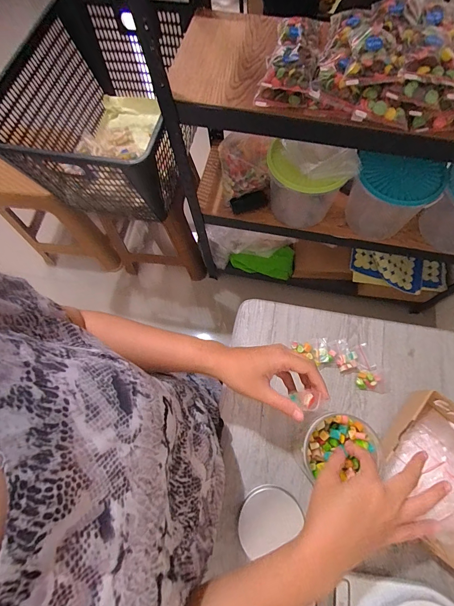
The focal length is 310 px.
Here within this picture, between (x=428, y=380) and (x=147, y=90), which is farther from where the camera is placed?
(x=147, y=90)

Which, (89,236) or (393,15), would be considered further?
(89,236)

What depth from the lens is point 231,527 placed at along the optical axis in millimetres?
448

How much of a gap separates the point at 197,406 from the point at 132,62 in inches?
44.59

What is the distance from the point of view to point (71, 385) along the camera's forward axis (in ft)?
0.74

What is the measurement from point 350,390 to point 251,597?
11.77 inches

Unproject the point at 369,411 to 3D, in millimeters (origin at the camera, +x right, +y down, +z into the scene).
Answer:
(226, 168, 483)

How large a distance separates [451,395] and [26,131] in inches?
43.85

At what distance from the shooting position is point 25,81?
2.543 feet

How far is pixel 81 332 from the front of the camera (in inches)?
11.91

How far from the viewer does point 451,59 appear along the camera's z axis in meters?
0.47

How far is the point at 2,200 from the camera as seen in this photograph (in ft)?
3.67

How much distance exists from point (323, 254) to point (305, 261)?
74mm

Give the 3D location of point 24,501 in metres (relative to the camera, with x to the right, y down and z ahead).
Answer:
(-0.111, 0.109, 0.186)

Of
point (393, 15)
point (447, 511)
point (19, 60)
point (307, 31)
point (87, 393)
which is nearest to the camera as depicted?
point (87, 393)

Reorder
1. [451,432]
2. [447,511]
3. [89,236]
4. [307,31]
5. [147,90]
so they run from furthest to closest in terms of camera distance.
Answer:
[89,236] → [147,90] → [307,31] → [451,432] → [447,511]

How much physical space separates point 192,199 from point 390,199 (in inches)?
35.77

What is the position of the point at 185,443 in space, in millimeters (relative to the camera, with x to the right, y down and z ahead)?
(-44, 154, 355)

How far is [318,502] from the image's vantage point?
0.986 ft

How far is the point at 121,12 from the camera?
0.88 metres

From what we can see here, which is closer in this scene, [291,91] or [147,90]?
[291,91]

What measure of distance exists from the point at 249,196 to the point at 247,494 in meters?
0.79

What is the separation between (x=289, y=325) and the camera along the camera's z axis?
53.7 centimetres
